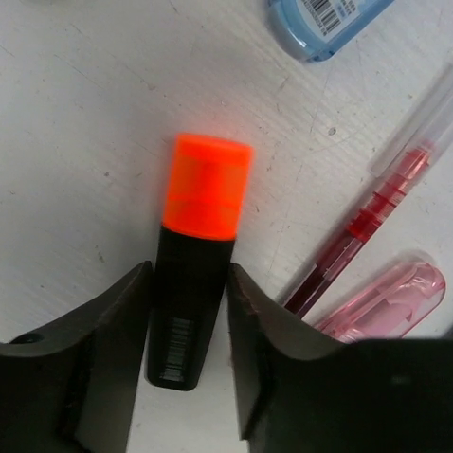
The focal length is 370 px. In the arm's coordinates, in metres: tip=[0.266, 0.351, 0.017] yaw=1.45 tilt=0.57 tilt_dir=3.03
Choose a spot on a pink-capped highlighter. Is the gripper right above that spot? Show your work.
Pink-capped highlighter: pixel (406, 294)
Spot straight below the gripper: (189, 272)
Offset right in the image ≈ 0.084 m
Offset up in the image ≈ -0.005 m
Image right, in the arm's axes = (cos(yaw), sin(yaw)) = (cos(1.45), sin(1.45)) = (0.121, 0.993)
Image up, in the arm's axes = (-sin(yaw), cos(yaw)) = (-0.993, 0.121)
Move = offset right * image right + offset up * image up = 0.084 * (0.121, 0.993) + (-0.005) * (-0.993, 0.121) = (0.015, 0.083) m
Goal = tip + move = (0.266, 0.351) + (0.015, 0.083) = (0.281, 0.434) m
Length of the move = sqrt(0.015^2 + 0.083^2) = 0.084 m
Lined up (within 0.02 m)? 0.084 >= 0.02, so no
